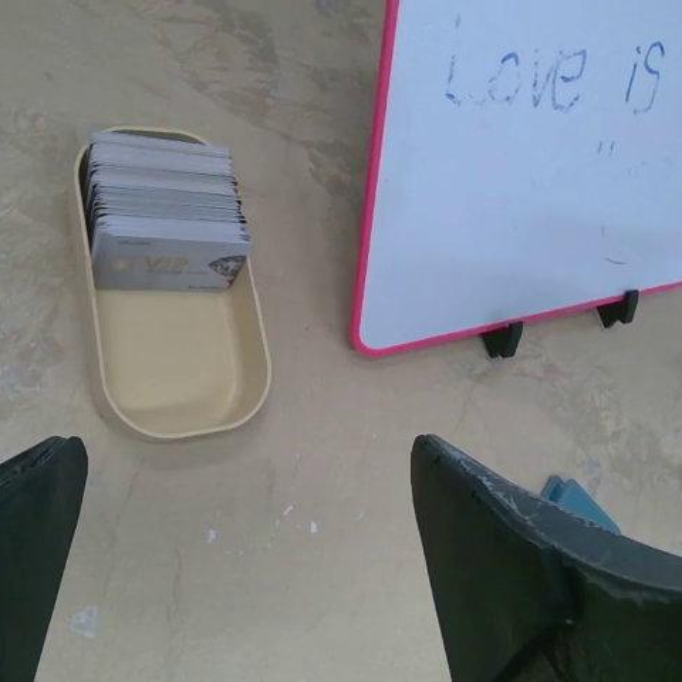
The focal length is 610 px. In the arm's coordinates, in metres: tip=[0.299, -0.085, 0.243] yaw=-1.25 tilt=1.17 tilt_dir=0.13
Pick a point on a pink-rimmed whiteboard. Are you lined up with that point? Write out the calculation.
Pink-rimmed whiteboard: at (576, 114)
Going straight down, the gripper lands at: (91, 498)
Gap right in the picture ≈ 0.282 m
Gap up in the picture ≈ 0.261 m
Picture right, in the arm's axes = (cos(yaw), sin(yaw)) = (cos(-1.25), sin(-1.25)) = (0.315, -0.949)
Picture up, in the arm's axes = (-sin(yaw), cos(yaw)) = (0.949, 0.315)
Move = gap right × picture right + gap up × picture up = 0.282 × (0.315, -0.949) + 0.261 × (0.949, 0.315) = (0.337, -0.185) m
Goal = tip + move = (0.299, -0.085) + (0.337, -0.185) = (0.636, -0.270) m
Distance to move = √(0.337² + (-0.185)²) = 0.384 m
Lined up (within 0.02 m)? 0.384 ≥ 0.02, so no
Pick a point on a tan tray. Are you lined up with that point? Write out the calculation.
Tan tray: at (182, 368)
Going straight down, the gripper lands at: (91, 498)
Gap right in the picture ≈ 0.048 m
Gap up in the picture ≈ 0.082 m
Picture right, in the arm's axes = (cos(yaw), sin(yaw)) = (cos(-1.25), sin(-1.25)) = (0.315, -0.949)
Picture up, in the arm's axes = (-sin(yaw), cos(yaw)) = (0.949, 0.315)
Move = gap right × picture right + gap up × picture up = 0.048 × (0.315, -0.949) + 0.082 × (0.949, 0.315) = (0.093, -0.020) m
Goal = tip + move = (0.299, -0.085) + (0.093, -0.020) = (0.392, -0.105) m
Distance to move = √(0.093² + (-0.020)²) = 0.095 m
Lined up (within 0.02 m)? 0.095 ≥ 0.02, so no
